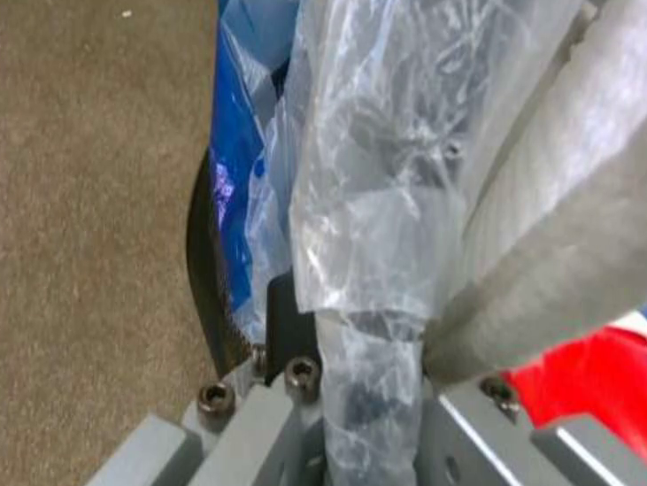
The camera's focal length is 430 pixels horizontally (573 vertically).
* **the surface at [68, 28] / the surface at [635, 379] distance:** 551 mm
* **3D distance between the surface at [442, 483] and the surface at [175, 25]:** 577 mm
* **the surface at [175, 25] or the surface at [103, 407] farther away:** the surface at [175, 25]
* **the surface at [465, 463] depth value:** 80 mm
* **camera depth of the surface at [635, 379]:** 124 mm
